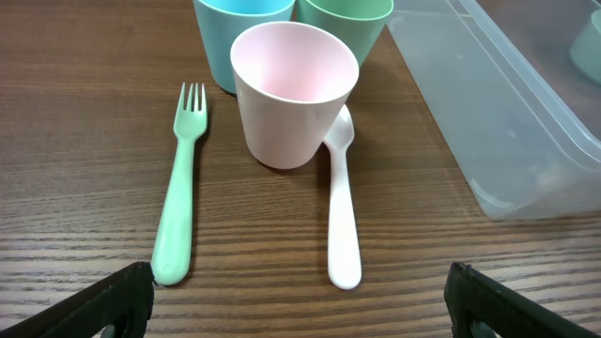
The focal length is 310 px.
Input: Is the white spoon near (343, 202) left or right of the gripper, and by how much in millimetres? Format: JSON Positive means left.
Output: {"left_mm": -31}
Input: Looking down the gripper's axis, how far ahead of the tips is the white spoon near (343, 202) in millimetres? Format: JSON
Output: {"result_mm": 118}
